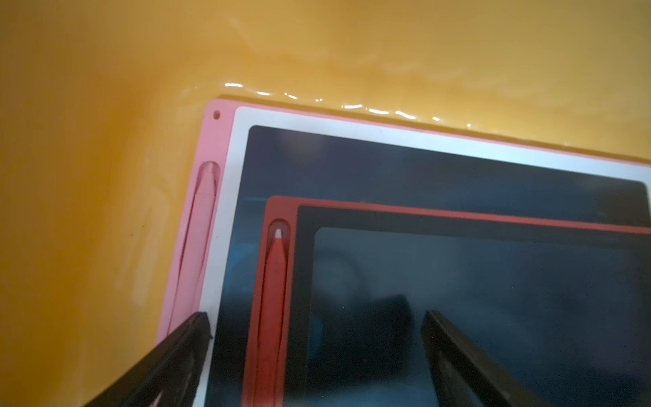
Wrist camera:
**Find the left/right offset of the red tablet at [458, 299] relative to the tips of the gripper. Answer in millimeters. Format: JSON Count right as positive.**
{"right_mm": 70}

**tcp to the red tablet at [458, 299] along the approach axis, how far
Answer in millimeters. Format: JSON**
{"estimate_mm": 18}

